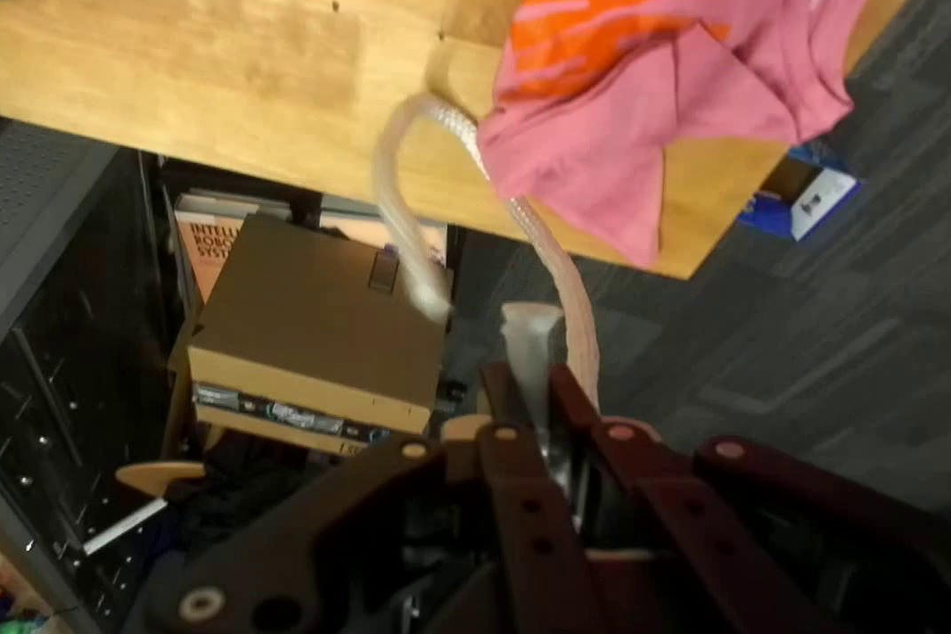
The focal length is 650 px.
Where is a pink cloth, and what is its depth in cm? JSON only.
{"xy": [751, 84], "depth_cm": 36.6}
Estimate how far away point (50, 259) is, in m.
1.24
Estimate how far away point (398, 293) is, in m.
1.00
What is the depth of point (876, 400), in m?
1.96
